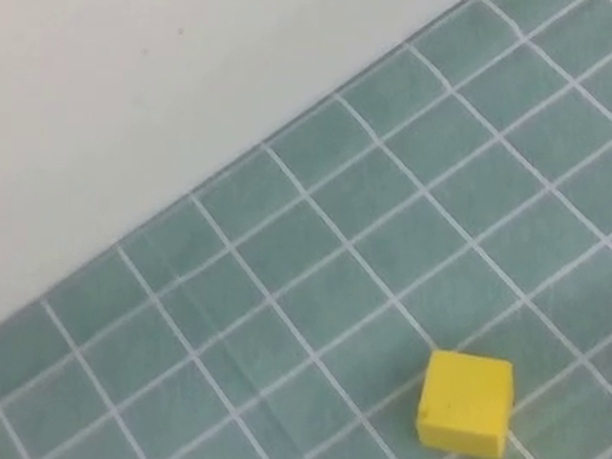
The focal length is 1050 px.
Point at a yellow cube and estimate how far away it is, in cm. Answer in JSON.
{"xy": [466, 404], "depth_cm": 45.1}
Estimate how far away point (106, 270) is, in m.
0.570
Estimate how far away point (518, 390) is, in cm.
48.7
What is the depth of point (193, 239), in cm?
56.7
